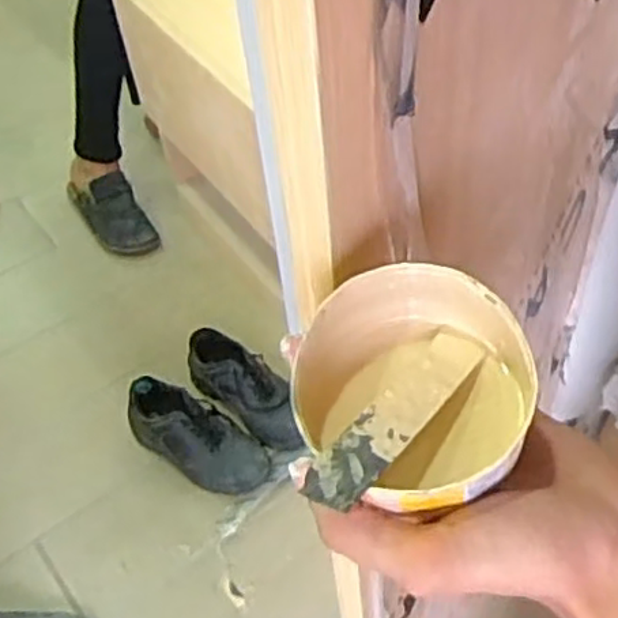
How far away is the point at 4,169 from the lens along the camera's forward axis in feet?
6.724

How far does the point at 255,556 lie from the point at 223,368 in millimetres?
320

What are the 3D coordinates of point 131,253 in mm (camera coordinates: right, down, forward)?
(-362, -112, 1776)

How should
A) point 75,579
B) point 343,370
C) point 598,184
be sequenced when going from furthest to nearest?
point 75,579 → point 598,184 → point 343,370

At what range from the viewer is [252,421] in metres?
1.483

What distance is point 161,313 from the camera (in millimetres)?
1661

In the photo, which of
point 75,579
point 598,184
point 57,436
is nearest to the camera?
point 598,184

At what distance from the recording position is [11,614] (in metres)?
1.271

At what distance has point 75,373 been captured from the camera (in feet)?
5.158

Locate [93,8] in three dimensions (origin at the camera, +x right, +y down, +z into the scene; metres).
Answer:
(-0.391, -0.546, 1.591)

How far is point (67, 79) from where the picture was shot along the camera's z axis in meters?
2.262

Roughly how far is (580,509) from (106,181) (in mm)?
1635

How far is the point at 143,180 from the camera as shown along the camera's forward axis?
6.057ft

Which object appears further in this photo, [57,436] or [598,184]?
[57,436]

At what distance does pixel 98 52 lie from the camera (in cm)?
163.5

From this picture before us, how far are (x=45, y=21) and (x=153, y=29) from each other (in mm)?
1185

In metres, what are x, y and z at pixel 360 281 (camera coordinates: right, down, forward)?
(0.019, -0.010, 0.312)

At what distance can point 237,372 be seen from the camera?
146.6 centimetres

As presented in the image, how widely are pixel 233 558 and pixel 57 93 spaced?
4.550ft

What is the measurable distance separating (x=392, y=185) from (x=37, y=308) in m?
1.455

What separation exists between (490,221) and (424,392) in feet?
0.707

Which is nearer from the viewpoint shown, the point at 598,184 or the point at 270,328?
the point at 598,184
